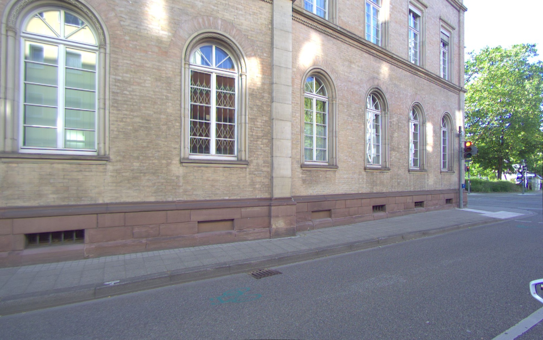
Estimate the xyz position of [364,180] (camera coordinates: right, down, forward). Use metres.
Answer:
(3.19, 0.29, 9.74)

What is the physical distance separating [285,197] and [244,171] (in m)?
1.25

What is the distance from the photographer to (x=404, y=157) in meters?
11.4

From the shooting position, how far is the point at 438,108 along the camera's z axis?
13.4m

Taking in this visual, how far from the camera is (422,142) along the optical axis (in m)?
12.4

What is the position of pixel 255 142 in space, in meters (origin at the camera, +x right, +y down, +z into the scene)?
(-0.44, -0.68, 6.79)

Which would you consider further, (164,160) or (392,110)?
(392,110)

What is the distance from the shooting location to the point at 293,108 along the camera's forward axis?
25.5ft

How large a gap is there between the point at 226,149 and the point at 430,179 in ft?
32.0

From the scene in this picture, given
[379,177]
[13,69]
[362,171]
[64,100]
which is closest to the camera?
[13,69]

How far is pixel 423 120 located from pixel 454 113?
352 centimetres

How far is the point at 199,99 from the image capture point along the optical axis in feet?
21.5

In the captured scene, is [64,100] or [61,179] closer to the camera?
[61,179]

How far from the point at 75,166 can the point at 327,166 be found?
630 centimetres

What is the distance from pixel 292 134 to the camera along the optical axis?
771cm

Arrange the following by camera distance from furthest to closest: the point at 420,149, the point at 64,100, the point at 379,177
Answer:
the point at 420,149
the point at 379,177
the point at 64,100

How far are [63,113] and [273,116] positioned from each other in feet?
14.5

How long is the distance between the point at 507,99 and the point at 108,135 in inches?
1373

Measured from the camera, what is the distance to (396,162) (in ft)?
36.2

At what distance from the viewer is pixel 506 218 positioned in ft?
35.6

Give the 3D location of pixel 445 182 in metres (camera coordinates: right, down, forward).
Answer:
(8.46, 0.48, 13.74)

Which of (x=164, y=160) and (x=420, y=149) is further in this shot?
(x=420, y=149)

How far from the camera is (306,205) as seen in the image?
310 inches
